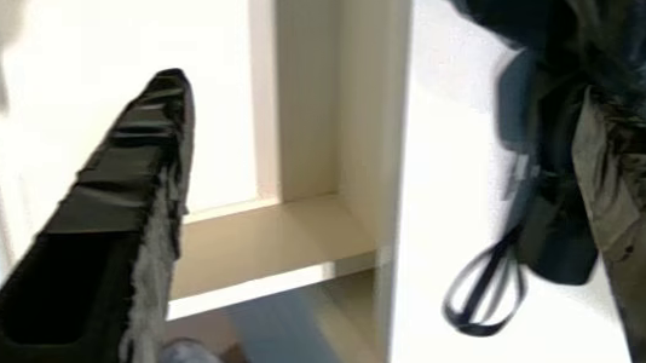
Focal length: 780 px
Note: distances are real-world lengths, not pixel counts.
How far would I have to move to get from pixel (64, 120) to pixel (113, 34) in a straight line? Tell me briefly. approx 5.2 centimetres
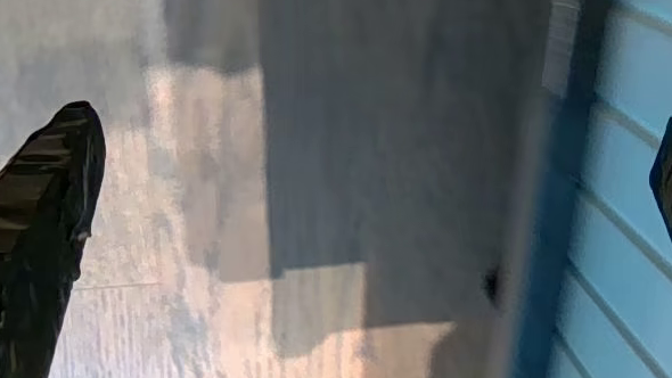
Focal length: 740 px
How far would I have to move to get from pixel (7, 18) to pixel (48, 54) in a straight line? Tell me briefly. approx 2.7 centimetres
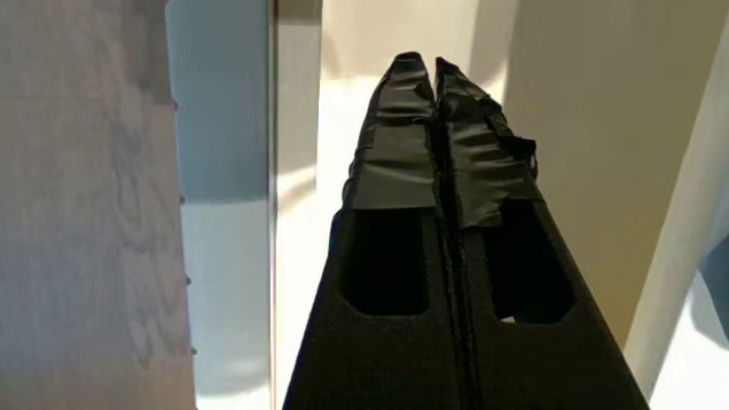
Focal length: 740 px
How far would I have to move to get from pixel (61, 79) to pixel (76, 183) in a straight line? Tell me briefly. approx 9.7 centimetres
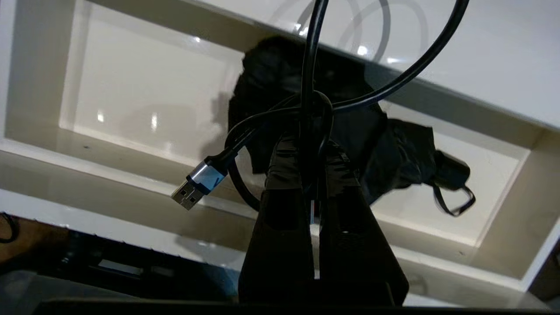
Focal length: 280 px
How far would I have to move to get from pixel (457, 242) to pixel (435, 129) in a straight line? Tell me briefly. approx 15.8 centimetres
